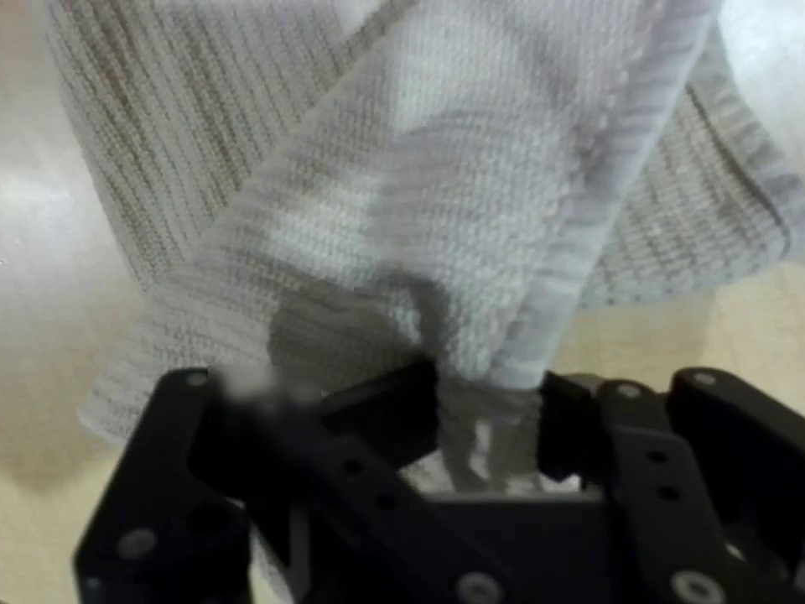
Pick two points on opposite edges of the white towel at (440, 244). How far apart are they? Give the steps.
Real size ≈ 24.6 cm
Opposite edges: (119, 244), (801, 244)
Size in pixels = 801 - 119 = 682 px
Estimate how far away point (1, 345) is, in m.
0.27
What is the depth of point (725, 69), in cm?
19.6
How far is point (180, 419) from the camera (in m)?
0.11
